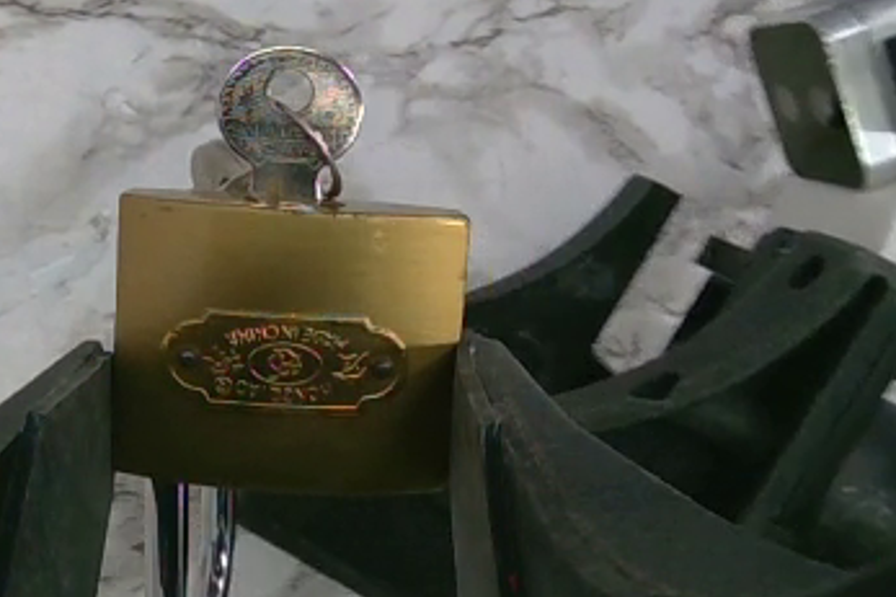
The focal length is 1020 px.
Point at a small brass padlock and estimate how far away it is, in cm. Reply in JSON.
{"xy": [285, 314], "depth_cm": 13.4}
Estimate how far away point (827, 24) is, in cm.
21.6
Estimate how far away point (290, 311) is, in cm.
13.4
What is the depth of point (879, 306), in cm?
17.1
